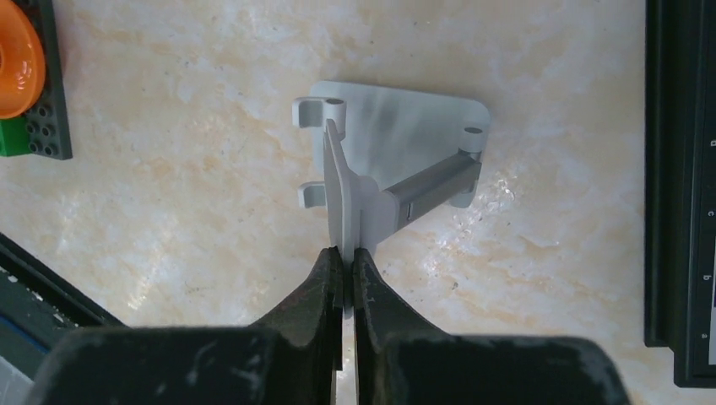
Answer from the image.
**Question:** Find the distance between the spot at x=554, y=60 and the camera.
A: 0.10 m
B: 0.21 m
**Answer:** B: 0.21 m

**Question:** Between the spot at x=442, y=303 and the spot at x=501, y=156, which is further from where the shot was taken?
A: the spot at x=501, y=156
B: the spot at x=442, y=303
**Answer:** B: the spot at x=442, y=303

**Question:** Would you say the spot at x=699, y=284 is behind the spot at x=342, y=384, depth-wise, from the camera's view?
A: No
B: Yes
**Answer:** A: No

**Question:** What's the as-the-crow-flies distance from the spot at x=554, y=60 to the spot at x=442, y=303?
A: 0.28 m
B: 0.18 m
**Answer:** B: 0.18 m

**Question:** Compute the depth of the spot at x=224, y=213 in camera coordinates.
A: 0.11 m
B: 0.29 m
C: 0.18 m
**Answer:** B: 0.29 m

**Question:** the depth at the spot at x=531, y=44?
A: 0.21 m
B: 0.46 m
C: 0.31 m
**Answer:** A: 0.21 m

